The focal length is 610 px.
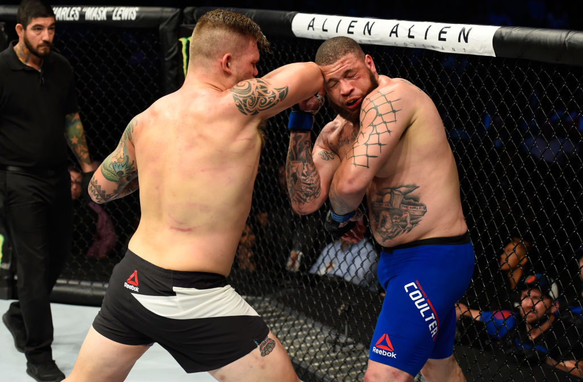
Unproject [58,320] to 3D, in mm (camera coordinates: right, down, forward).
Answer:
(-1299, 720, 3395)

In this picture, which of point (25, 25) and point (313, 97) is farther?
point (25, 25)

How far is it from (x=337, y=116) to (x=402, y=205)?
0.44 m

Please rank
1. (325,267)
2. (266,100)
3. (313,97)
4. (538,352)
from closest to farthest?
(266,100), (313,97), (538,352), (325,267)

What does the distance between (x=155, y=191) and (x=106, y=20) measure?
2.03 metres

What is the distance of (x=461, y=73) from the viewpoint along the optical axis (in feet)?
13.3

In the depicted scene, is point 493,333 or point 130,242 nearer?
point 130,242

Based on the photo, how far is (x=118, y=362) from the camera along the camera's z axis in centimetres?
167

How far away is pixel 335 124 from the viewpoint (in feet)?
7.03

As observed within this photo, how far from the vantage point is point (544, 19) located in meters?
4.01

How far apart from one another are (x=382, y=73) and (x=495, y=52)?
139 centimetres

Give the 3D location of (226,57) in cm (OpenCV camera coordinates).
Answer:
(-18, -37, 168)

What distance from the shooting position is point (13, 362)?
2.86 meters

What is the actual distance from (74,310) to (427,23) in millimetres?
2545

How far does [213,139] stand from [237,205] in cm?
19

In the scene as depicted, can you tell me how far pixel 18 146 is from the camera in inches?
110

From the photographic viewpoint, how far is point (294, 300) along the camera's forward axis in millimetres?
3338

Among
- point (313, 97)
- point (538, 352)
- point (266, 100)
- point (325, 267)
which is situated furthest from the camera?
point (325, 267)

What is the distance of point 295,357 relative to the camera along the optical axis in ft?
9.47

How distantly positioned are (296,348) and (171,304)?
58.8 inches

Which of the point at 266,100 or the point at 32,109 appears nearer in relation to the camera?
the point at 266,100

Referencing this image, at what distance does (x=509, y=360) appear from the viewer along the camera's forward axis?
110 inches

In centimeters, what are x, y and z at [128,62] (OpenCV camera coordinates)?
(-120, -95, 452)
